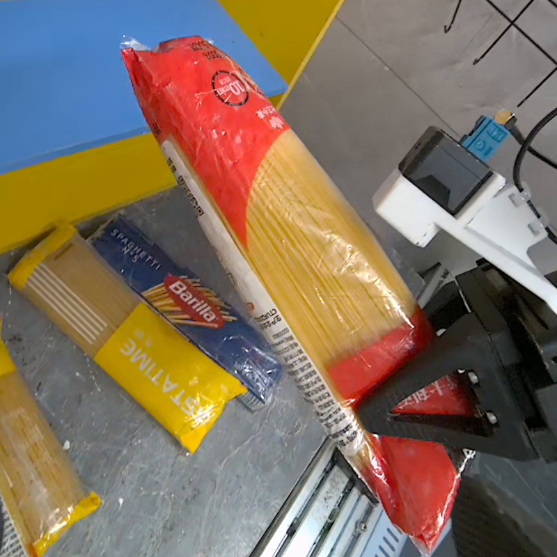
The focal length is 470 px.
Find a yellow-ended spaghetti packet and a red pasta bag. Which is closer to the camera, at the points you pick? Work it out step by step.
Yellow-ended spaghetti packet: at (177, 382), depth ≈ 49.2 cm
Red pasta bag: at (335, 310), depth ≈ 24.5 cm
Depths: 24.5 < 49.2
Closer: red pasta bag
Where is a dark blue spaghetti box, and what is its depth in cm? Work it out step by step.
Pixel: (228, 339)
Edge pixels: (108, 221), (271, 389)
Apparent size = √((271 - 108)² + (389 - 221)²) = 234 px
Actual size ≈ 26.6 cm
Distance = focal length · actual size / apparent size = 470 · 26.6 / 234 = 53.4 cm
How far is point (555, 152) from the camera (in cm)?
63.5
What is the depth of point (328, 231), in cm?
24.0
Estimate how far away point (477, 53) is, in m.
0.64
